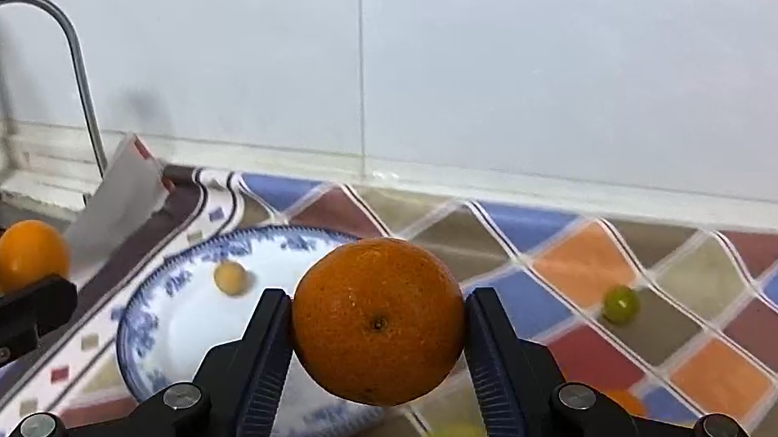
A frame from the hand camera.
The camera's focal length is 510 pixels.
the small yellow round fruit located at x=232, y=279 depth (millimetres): 359
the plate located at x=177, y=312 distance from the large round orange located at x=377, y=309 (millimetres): 287
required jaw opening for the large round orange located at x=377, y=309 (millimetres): 40
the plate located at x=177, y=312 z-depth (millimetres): 340
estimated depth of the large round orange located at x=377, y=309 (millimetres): 107
